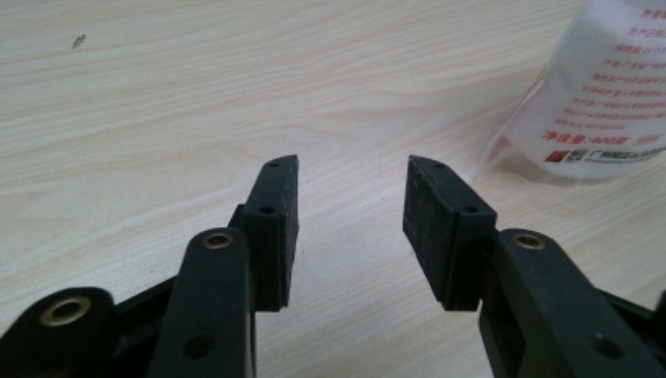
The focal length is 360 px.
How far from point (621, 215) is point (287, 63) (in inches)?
8.16

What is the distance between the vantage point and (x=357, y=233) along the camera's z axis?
0.536 feet

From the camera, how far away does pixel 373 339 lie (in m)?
0.137

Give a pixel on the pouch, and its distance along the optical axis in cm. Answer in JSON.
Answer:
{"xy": [607, 95], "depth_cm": 13.8}

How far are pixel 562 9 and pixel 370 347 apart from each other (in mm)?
334

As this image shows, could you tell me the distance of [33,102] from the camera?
0.191 m

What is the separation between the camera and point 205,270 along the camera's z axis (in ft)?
0.213

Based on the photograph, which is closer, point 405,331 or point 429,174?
point 429,174

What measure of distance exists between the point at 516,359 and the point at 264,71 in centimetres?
20.5

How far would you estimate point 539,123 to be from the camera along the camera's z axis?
0.155m

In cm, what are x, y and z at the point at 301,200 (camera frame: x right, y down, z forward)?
(-1.5, 0.5, 17.0)

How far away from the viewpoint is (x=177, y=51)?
0.746 ft

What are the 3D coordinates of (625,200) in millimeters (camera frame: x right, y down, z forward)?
(155, 6, 189)

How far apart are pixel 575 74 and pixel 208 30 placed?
22.0 centimetres

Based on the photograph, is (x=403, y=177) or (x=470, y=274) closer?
(x=470, y=274)

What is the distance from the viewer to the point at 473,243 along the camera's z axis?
3.15 inches

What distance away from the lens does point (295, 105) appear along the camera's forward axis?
0.681ft
